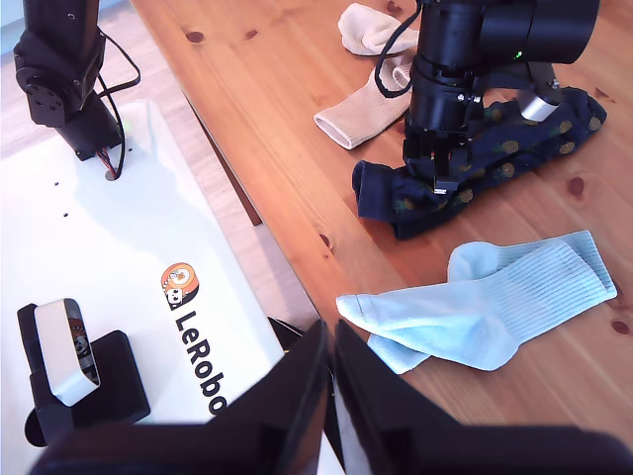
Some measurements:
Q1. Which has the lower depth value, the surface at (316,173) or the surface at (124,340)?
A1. the surface at (124,340)

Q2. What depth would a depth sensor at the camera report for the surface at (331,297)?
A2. 44.0 centimetres

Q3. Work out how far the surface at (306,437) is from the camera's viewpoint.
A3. 9.0 centimetres

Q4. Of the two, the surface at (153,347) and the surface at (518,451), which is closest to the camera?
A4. the surface at (518,451)

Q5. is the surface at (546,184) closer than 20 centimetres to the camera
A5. no

